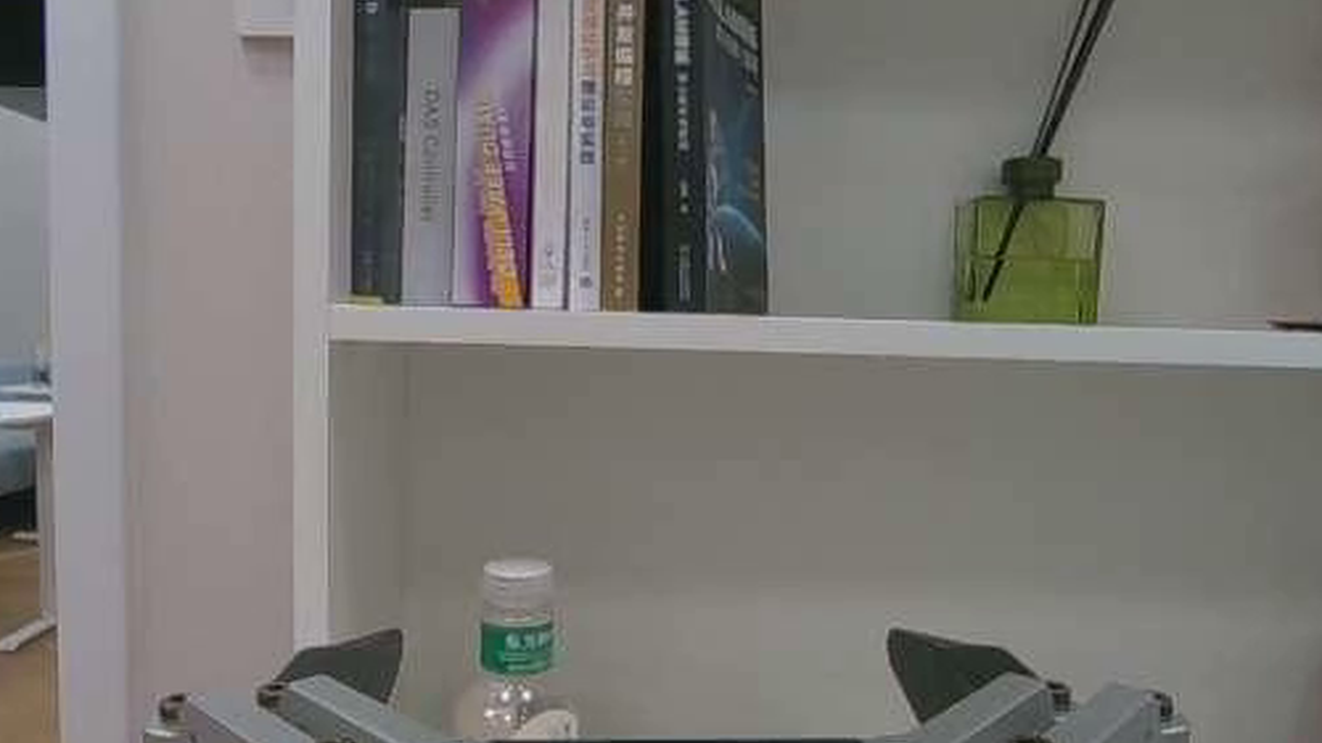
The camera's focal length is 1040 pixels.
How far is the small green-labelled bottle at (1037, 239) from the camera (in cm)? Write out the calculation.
Physical span ~ 9.9 cm
Opposite edges: (955, 237), (1100, 241)
Span in the image = sqrt((1100 - 955)**2 + (241 - 237)**2) = 145 px
Depth = focal length * physical span / span in the image = 1040 * 9.9 / 145 = 71.0 cm
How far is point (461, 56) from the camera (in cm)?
58.0
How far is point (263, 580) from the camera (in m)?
0.790
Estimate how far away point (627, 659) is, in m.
0.790
